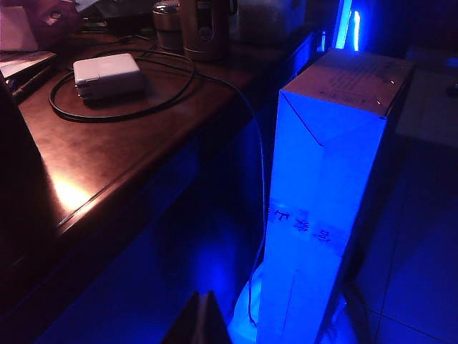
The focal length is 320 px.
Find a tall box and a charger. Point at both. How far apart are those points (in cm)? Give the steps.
Tall box: pixel (336, 193), depth ≈ 37.9 cm
Charger: pixel (107, 75), depth ≈ 39.9 cm
Gap across the image ≈ 30.8 cm
Depth gap = 39.9 - 37.9 = 2.0 cm
Total distance = sqrt(gap across the image^2 + depth gap^2) = sqrt(30.8^2 + 2.0^2) = 30.9 cm
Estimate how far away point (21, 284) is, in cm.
21.1
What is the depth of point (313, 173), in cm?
38.1
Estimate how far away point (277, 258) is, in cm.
49.9
